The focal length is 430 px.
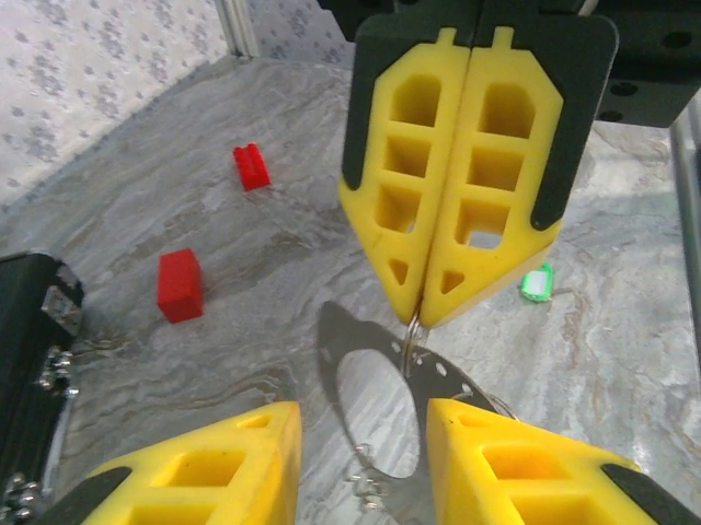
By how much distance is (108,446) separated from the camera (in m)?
0.307

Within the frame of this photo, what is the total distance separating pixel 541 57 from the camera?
8.1 centimetres

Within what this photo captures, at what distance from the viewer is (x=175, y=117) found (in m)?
0.639

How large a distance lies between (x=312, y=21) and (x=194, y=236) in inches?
20.52

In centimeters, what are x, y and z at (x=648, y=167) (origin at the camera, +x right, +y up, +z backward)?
(31.4, 10.2, -45.5)

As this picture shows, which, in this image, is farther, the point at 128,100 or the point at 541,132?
the point at 128,100

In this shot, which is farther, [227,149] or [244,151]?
[227,149]

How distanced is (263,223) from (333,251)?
9.0 cm

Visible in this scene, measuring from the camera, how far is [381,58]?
0.305 feet

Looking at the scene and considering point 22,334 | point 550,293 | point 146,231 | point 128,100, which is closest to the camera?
point 22,334

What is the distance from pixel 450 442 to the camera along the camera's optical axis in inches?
2.81

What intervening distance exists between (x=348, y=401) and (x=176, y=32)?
2.282 ft

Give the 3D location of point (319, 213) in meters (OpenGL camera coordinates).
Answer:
(-0.039, 0.052, -0.457)

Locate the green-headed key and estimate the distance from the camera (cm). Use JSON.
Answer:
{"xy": [537, 283], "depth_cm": 36.1}

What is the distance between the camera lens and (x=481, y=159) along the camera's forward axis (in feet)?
0.301

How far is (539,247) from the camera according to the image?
0.291ft

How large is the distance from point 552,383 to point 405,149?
270 millimetres

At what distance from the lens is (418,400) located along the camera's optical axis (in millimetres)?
304
